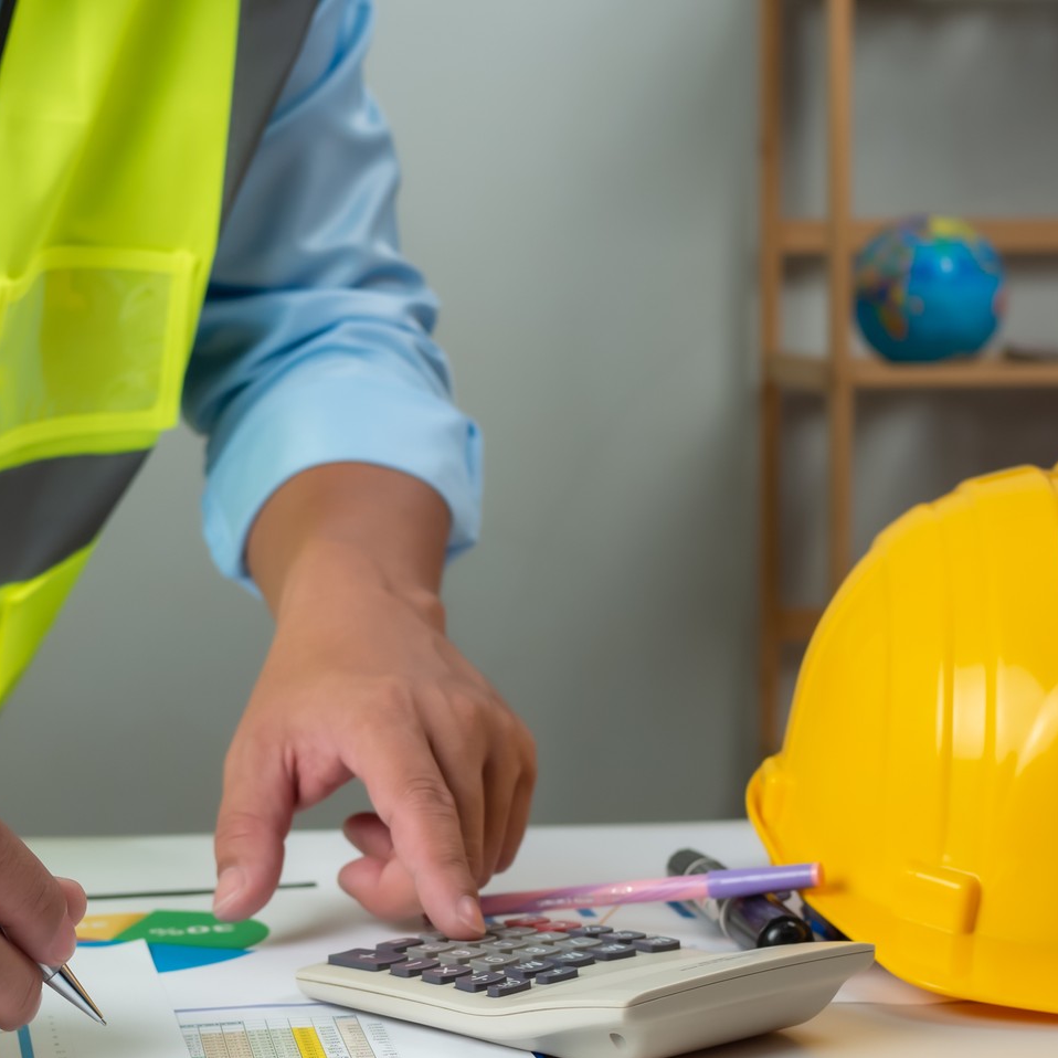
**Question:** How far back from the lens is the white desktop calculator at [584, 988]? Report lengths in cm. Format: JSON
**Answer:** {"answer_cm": 66.9}

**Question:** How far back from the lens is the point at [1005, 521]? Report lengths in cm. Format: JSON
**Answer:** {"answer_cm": 76.4}

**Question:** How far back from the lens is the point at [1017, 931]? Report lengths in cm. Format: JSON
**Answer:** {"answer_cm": 72.9}

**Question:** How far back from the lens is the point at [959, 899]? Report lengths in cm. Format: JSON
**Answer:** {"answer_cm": 73.0}

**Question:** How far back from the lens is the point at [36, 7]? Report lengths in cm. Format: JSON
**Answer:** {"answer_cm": 87.6}

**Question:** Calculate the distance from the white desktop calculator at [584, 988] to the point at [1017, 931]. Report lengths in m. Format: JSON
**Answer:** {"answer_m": 0.145}

